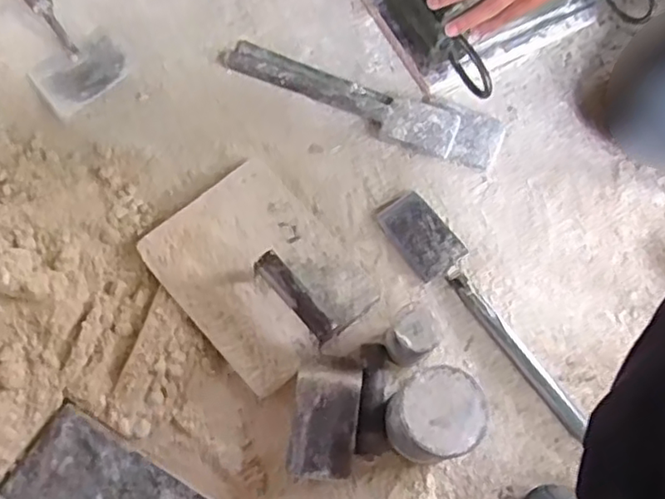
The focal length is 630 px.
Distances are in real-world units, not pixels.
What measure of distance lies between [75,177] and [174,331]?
0.205m

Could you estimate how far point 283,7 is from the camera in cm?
75.7

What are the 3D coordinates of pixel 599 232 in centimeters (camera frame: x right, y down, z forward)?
(29.0, -1.8, 68.2)

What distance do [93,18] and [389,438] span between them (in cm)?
59.1

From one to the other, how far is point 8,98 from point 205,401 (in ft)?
1.344

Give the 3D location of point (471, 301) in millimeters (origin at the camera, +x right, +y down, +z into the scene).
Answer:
(143, 53, 648)

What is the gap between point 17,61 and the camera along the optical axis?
72.4cm

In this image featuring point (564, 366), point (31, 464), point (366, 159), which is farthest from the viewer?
point (366, 159)

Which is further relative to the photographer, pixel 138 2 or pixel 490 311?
pixel 138 2

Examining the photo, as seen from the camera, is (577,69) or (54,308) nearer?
(54,308)

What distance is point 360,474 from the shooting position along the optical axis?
59.6 cm

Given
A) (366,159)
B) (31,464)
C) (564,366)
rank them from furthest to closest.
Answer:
1. (366,159)
2. (564,366)
3. (31,464)

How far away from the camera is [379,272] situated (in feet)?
2.184

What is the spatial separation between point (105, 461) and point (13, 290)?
0.580 ft

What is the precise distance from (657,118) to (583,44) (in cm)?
13.7

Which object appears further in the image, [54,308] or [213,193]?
[213,193]

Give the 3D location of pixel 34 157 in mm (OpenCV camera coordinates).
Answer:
(-326, -101, 689)

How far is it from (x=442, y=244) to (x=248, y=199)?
212 millimetres

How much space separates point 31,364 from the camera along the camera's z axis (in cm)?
59.0

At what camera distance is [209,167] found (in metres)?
0.703

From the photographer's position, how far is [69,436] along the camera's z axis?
582 mm

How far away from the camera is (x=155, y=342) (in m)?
0.614

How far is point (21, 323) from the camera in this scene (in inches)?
23.19
